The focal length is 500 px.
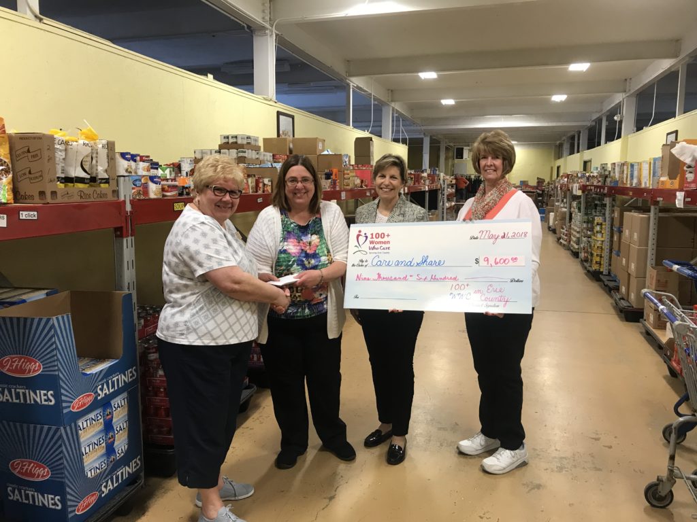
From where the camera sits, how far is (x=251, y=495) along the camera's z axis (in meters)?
2.40

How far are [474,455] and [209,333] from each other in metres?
1.67

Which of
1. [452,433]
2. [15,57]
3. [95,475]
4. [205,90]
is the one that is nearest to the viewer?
[95,475]

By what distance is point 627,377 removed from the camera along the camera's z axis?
3.84 meters

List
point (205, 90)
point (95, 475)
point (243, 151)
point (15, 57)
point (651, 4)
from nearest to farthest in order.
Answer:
1. point (95, 475)
2. point (15, 57)
3. point (243, 151)
4. point (205, 90)
5. point (651, 4)

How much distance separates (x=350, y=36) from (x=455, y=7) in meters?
2.38

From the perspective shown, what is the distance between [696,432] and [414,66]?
259 inches

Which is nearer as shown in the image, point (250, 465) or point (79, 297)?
point (79, 297)

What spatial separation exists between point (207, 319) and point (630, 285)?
5.07 m

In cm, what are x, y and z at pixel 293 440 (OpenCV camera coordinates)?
(-29, 95, 264)

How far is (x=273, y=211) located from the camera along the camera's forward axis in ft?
7.71

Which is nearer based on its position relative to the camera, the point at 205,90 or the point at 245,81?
the point at 205,90

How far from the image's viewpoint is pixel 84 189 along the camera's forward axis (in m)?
1.95

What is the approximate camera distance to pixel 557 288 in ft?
23.5

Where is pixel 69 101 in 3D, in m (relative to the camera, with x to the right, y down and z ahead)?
(-1.59, -0.91, 2.86)

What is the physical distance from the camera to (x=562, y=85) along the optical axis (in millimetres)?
10633

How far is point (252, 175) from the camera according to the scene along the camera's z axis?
11.4 ft

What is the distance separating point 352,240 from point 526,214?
31.8 inches

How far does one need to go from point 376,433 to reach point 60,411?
1.63 m

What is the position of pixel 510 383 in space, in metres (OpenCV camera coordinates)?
(0.78, 0.59, 2.43)

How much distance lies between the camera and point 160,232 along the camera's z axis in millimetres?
3848

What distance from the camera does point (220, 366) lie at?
1949 mm
